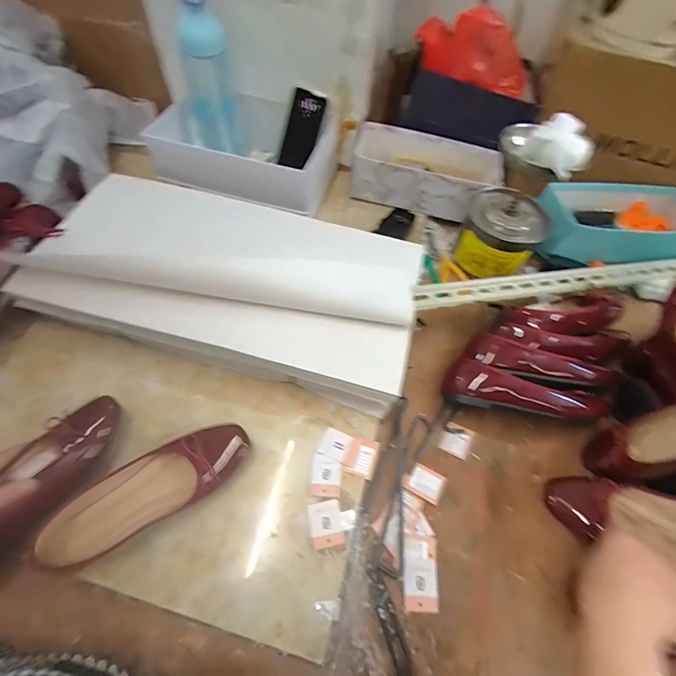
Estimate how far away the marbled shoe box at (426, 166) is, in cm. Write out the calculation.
Edge pixels: (352, 149), (501, 185)
Real size parallel to the image plane ≈ 30.9 cm
Apparent size = √((501 - 352)² + (185 - 149)²) = 153 px
Focal length ≈ 360 px
Depth = focal length · real size / apparent size = 360 · 30.9 / 153 = 72.7 cm
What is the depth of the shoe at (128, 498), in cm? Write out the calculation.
Edge pixels: (32, 556), (245, 432)
Real size parallel to the image plane ≈ 29.2 cm
Apparent size = √((245 - 32)² + (556 - 432)²) = 246 px
Depth = focal length · real size / apparent size = 360 · 29.2 / 246 = 42.7 cm
